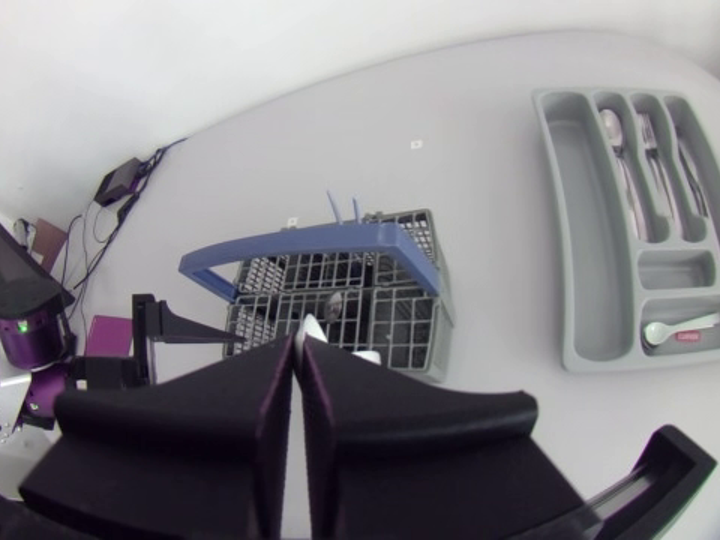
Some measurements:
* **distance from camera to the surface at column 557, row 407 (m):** 0.293
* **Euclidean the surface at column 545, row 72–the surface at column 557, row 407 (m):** 0.513
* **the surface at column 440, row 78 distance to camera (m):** 0.544
